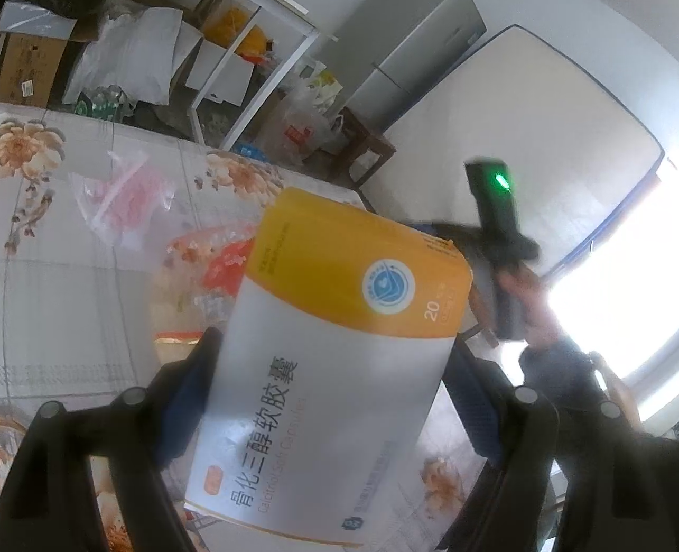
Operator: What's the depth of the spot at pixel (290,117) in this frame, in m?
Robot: approximately 1.54m
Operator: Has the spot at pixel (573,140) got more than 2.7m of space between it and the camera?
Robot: no
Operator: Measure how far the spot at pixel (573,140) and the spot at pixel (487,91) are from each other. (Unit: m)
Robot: approximately 0.67m
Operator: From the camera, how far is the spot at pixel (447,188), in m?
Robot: approximately 1.89m
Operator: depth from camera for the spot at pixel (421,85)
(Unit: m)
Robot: approximately 2.05m
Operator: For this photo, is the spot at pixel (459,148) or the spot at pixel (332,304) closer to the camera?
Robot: the spot at pixel (332,304)
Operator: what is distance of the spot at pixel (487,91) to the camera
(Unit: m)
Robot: approximately 1.76m
